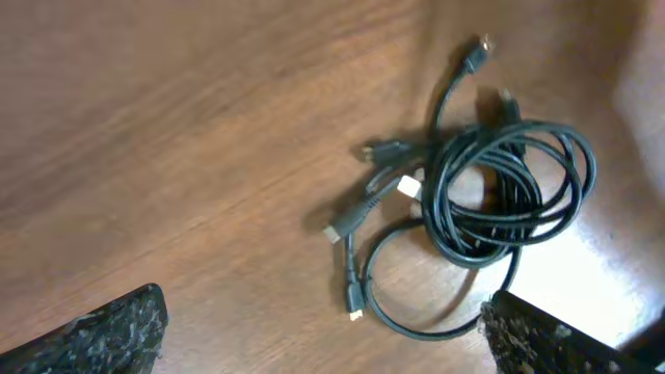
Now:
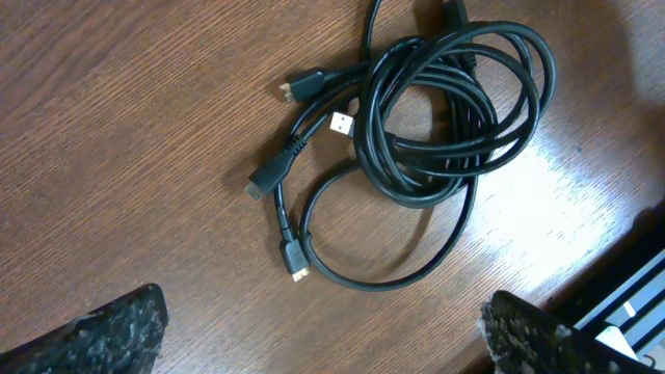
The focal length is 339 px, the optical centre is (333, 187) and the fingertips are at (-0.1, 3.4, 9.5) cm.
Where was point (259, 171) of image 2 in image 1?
[339, 217]
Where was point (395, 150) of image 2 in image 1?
[452, 215]
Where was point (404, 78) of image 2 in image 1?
[469, 157]
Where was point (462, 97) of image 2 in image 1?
[513, 177]
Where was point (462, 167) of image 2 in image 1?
[509, 237]
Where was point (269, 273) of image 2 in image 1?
[328, 310]
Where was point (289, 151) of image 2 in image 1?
[365, 203]
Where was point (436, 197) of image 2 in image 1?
[485, 260]
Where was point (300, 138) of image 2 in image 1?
[376, 194]
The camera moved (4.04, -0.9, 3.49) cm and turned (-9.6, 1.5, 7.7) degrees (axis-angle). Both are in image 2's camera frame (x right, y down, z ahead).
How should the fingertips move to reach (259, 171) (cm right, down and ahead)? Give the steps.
Match in image 1: (339, 217)
Lens distortion: small
Without the rotation = (339, 217) rotated by (9.6, -1.5, -7.7) degrees = (330, 160)
Parallax in x = 330 - 259 = 71 px
Pixels from centre = 330 - 333 = -3 px
Depth = (focal length * move right - pixels from centre * move ahead) / parallax = (339 * 4.04 - (-3) * 3.49) / 71 = (1369.56 - (-10.47)) / 71 = 1380.03 / 71 = 19.4 cm
Right of the camera = (x - centre x) * depth / focal length = (259 - 333) * 19.4 / 339 = -4.2 cm
Down from the camera = (y - centre y) * depth / focal length = (171 - 187) * 19.4 / 339 = -0.9 cm
Offset = (right, down, depth) - fingertips = (-4.2, -0.9, 19.4) - (-0.1, 3.4, 9.5) = (-4.1, -4.3, 9.9) cm
Is that point where the fingertips would close? no
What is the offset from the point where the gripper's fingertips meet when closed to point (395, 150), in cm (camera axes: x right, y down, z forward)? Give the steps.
Match in image 1: (452, 215)
Lens distortion: small
Without the rotation = (452, 215) rotated by (9.6, -1.5, -7.7) degrees = (441, 143)
Parallax in x = 441 - 395 = 46 px
Pixels from centre = 441 - 333 = 108 px
Depth = (focal length * move right - pixels from centre * move ahead) / parallax = (339 * 4.04 - 108 * 3.49) / 46 = (1369.56 - 376.92) / 46 = 992.64 / 46 = 21.6 cm
Right of the camera = (x - centre x) * depth / focal length = (395 - 333) * 21.6 / 339 = 4.0 cm
Down from the camera = (y - centre y) * depth / focal length = (150 - 187) * 21.6 / 339 = -2.4 cm
Offset = (right, down, depth) - fingertips = (4.0, -2.4, 21.6) - (-0.1, 3.4, 9.5) = (4.1, -5.8, 12.1) cm
Is that point where the fingertips would close? no
